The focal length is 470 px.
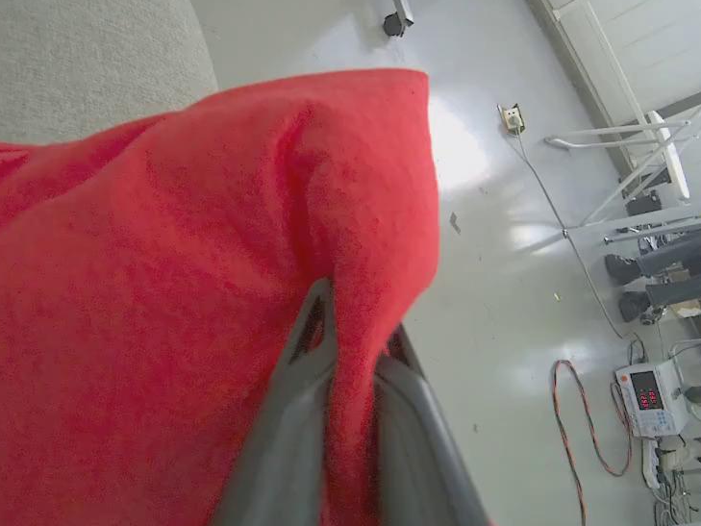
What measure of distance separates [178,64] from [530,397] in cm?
145.5

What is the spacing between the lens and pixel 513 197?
1808 mm

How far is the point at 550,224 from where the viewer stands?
2032 mm

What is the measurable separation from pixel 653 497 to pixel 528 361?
1099mm

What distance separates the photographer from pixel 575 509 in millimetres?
1516

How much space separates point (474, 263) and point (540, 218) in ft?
2.26

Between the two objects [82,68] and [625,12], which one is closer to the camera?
[82,68]

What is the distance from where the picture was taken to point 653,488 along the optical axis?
6.620 ft

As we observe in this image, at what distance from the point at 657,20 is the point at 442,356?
3052mm

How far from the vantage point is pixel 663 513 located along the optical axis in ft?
6.72

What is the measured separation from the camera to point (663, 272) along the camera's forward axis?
2494 millimetres

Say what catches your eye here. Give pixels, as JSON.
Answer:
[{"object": "garment", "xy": [3, 316]}]

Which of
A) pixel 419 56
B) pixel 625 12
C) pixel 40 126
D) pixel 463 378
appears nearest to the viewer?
pixel 40 126

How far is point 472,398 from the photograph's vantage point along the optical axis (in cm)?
123.7

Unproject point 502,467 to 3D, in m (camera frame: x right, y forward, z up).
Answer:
(0.395, 1.265, -0.532)

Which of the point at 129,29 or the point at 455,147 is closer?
the point at 129,29

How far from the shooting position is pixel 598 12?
297.3cm

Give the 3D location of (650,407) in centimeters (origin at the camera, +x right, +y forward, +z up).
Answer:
(123.0, 199.8, -59.1)
